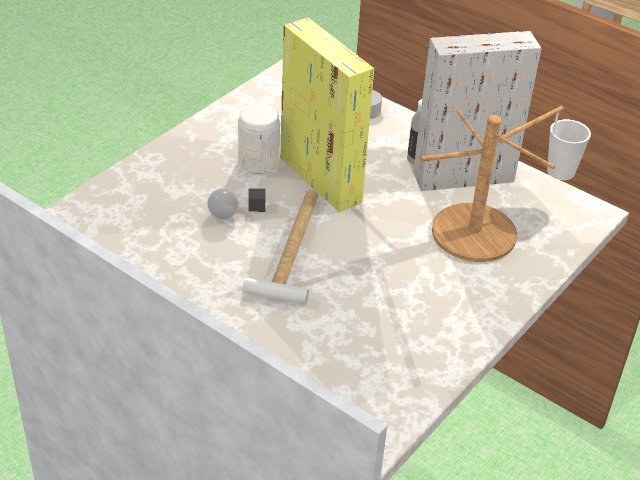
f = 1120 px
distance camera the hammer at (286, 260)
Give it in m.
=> 1.94
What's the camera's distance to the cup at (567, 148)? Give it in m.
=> 1.97
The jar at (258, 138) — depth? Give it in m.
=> 2.10
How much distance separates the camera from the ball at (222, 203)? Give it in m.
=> 2.02
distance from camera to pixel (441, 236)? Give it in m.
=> 2.03
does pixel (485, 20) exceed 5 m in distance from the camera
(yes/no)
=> no
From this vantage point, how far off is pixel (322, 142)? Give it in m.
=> 2.04
